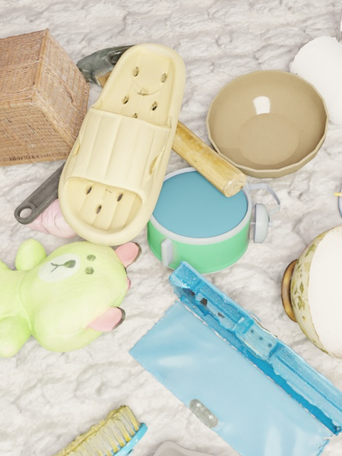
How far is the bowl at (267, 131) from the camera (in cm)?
79.1
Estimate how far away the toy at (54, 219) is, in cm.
73.9
